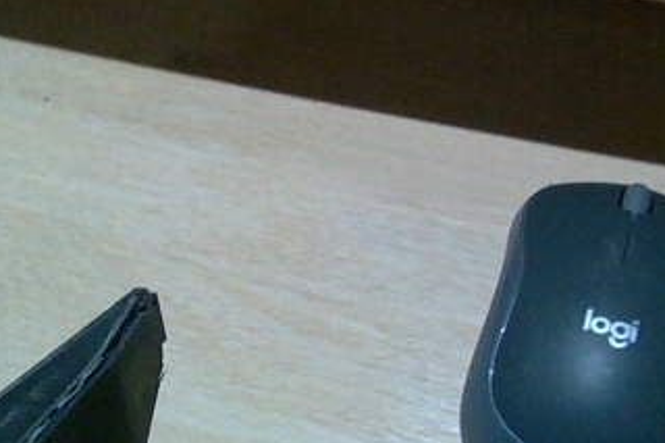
the mouse side relative to gripper (left/right): right
Tool tip up/down in camera frame to the mouse: down
